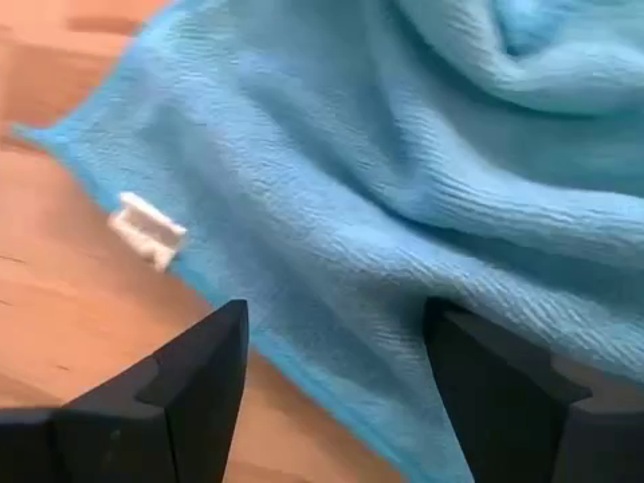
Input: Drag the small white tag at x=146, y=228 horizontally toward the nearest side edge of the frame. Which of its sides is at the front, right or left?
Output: left
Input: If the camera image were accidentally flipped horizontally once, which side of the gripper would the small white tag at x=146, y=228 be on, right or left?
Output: right
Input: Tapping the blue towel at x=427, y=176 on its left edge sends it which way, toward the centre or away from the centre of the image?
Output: away from the centre
